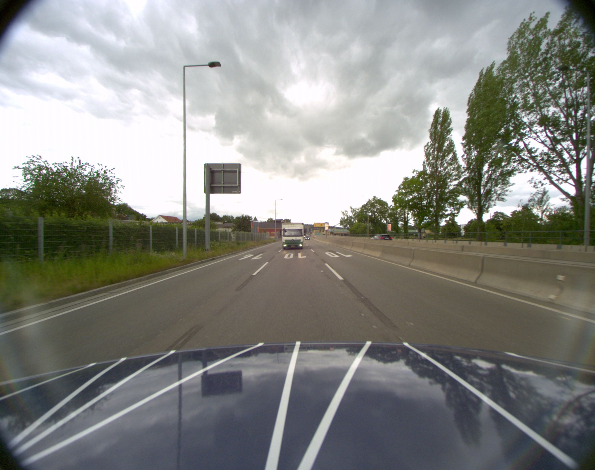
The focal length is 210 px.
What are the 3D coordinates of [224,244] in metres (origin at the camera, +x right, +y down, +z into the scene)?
(-7.28, 0.76, 20.58)

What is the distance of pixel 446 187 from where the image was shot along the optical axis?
31095 mm

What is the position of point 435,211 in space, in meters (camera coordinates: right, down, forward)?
(20.51, -3.84, 31.33)

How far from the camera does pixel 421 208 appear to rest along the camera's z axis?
1491 inches

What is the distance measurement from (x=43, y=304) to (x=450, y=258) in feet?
37.5

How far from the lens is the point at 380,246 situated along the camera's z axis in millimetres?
13198

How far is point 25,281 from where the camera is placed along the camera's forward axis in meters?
5.61

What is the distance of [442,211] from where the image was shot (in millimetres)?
31160

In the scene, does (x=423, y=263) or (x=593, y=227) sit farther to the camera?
(x=593, y=227)

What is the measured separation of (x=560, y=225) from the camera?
21.4 metres

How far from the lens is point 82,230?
9.32m

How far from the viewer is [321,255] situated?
15994 mm

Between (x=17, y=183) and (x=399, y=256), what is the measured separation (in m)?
39.3

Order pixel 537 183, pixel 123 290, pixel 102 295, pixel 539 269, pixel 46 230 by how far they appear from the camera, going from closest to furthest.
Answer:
pixel 539 269, pixel 102 295, pixel 123 290, pixel 46 230, pixel 537 183

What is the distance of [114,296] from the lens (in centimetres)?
619

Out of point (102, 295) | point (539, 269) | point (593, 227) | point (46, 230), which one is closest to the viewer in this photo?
point (539, 269)

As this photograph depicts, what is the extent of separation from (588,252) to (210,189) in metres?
25.2

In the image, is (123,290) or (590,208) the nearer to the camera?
(123,290)

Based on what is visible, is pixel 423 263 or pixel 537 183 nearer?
pixel 423 263

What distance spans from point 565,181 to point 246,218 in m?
55.0

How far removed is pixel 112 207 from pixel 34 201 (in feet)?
25.0

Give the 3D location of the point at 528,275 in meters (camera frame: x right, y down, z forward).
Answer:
(5.26, 0.86, 4.78)

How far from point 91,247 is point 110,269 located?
3965mm
